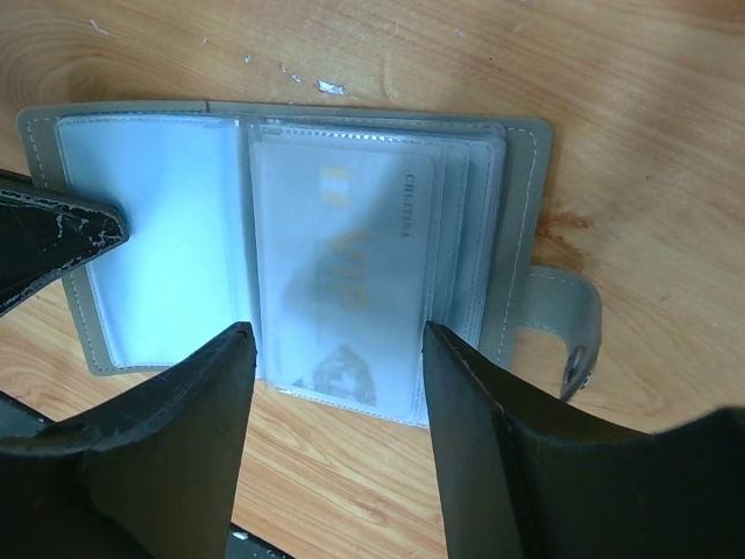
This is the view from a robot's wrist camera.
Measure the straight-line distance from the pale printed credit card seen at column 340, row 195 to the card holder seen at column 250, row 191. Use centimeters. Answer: About 3.1 cm.
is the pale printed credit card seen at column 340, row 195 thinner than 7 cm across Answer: Yes.
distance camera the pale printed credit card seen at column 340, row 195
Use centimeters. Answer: About 14.2 cm.
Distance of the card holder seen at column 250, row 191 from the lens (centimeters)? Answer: About 15.6 cm.
